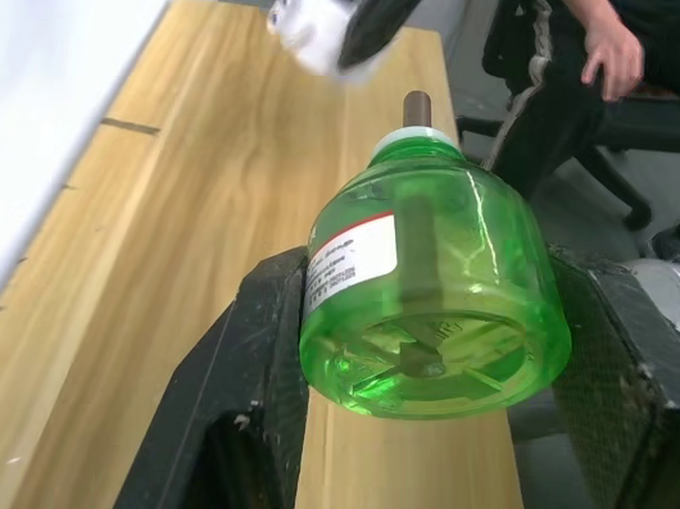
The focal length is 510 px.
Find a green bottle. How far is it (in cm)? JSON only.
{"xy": [435, 321], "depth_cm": 7.0}
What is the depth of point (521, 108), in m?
0.938
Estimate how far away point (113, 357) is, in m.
0.272
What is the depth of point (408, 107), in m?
0.123
